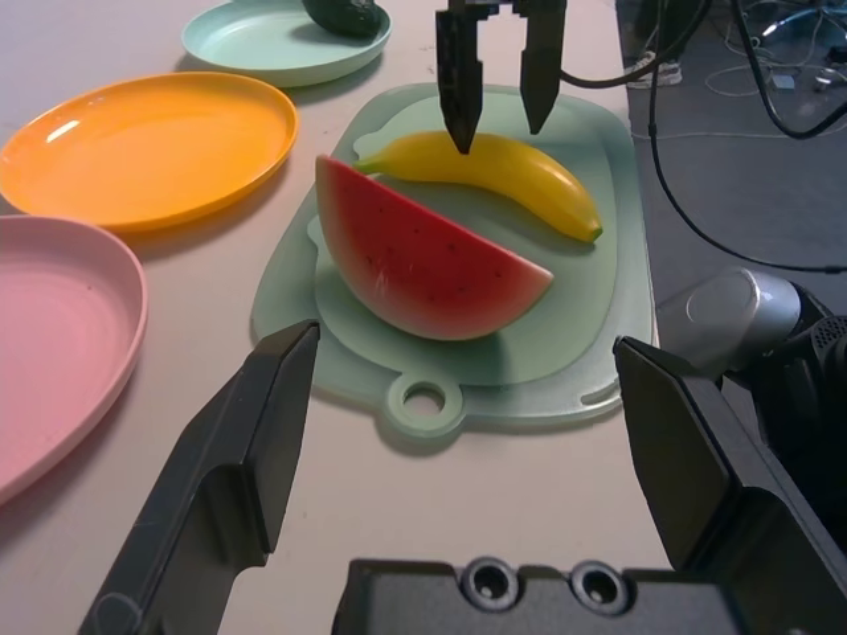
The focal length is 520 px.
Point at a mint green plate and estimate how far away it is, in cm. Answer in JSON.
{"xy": [269, 40], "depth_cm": 50.8}
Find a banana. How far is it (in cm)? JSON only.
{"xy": [504, 166], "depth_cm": 32.5}
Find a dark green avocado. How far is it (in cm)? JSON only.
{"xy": [363, 25], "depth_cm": 48.9}
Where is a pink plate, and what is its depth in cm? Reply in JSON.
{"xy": [72, 281], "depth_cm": 29.0}
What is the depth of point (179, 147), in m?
0.384
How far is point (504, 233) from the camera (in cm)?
31.7
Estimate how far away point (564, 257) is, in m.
0.299
